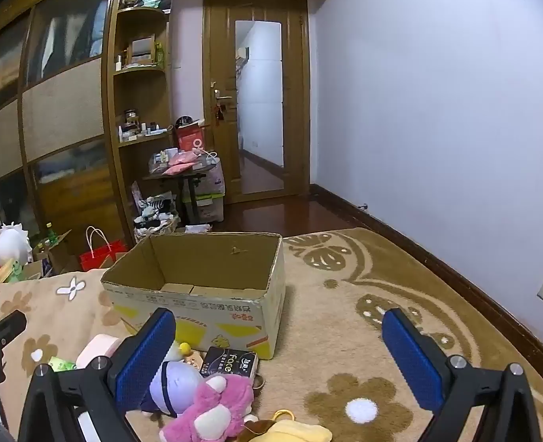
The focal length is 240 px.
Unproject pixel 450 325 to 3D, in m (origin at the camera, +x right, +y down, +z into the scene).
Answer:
(0.296, 0.166, 0.295)

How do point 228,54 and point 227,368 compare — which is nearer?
point 227,368

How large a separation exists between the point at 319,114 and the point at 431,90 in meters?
1.196

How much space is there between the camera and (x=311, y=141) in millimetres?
2179

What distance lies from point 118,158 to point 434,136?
169.0cm

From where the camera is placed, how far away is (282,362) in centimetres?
27.6

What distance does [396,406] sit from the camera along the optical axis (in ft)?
0.629

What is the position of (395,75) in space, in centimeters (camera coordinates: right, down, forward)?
(70.1, -85.9, 109.9)

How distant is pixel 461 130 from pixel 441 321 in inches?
38.24

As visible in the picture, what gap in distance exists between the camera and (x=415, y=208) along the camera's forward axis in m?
1.187

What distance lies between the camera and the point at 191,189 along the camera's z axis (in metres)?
1.379

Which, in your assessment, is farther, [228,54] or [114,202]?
[228,54]

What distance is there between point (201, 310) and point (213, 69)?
1.969 m

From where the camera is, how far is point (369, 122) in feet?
4.675

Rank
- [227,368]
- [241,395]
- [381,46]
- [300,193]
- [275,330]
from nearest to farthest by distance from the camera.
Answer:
[241,395] < [227,368] < [275,330] < [381,46] < [300,193]

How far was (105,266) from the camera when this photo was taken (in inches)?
32.74

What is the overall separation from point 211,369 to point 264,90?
2117mm

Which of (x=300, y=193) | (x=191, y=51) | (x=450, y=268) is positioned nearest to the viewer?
(x=450, y=268)

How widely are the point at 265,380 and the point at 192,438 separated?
123 mm

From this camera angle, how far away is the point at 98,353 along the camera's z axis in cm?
22.3

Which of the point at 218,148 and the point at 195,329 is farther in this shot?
the point at 218,148

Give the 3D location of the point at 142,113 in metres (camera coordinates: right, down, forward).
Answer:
(-0.841, -0.712, 1.326)

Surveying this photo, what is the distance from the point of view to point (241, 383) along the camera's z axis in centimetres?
20.8
